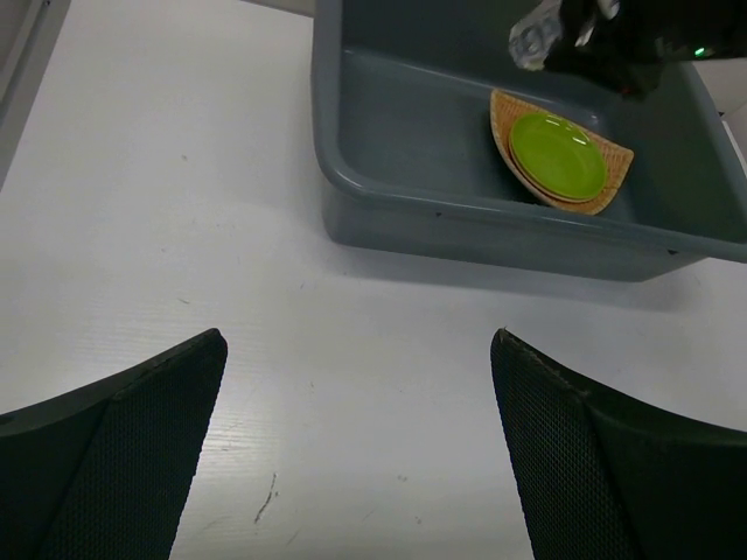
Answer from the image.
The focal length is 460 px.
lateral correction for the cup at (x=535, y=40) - right
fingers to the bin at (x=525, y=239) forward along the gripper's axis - 10.3 inches
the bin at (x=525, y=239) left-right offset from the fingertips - 6.5 inches right
